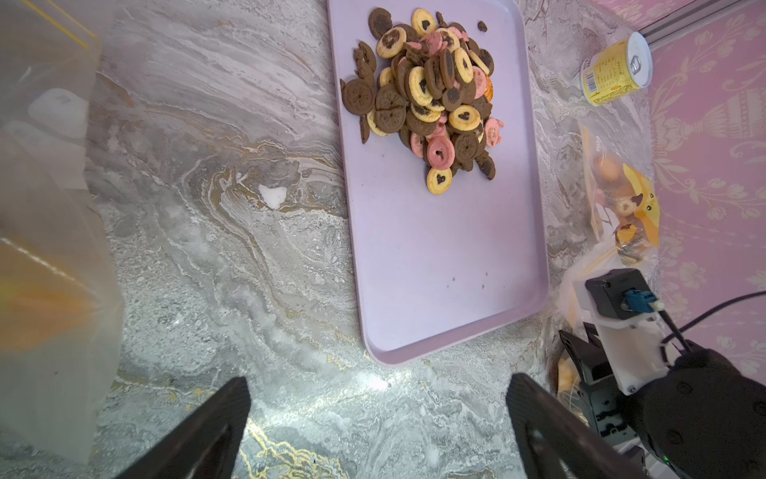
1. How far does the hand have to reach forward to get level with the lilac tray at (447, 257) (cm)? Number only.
19.1
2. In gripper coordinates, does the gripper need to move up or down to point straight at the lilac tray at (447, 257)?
down
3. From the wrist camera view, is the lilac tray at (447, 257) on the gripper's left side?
No
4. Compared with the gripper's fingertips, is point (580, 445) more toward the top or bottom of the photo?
Bottom
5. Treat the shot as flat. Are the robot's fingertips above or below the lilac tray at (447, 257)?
Below
